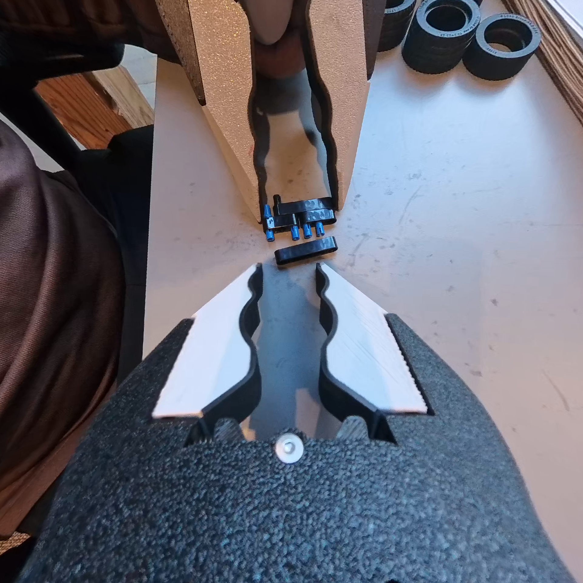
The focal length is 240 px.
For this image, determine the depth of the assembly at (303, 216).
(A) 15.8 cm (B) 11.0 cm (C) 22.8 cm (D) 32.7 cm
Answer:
(A) 15.8 cm
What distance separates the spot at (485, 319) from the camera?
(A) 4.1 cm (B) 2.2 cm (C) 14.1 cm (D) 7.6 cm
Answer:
(C) 14.1 cm
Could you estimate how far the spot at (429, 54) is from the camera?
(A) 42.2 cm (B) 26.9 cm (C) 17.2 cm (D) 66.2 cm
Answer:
(C) 17.2 cm
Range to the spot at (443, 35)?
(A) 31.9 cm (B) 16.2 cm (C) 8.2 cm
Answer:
(B) 16.2 cm
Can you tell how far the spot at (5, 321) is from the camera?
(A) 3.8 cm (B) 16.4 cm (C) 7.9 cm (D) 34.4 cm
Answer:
(B) 16.4 cm
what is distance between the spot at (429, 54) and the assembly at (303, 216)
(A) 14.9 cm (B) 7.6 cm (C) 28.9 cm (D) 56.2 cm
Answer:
(A) 14.9 cm
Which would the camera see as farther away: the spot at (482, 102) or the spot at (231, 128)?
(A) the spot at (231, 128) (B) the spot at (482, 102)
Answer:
(B) the spot at (482, 102)
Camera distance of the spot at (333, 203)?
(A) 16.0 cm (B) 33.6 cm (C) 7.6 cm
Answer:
(A) 16.0 cm
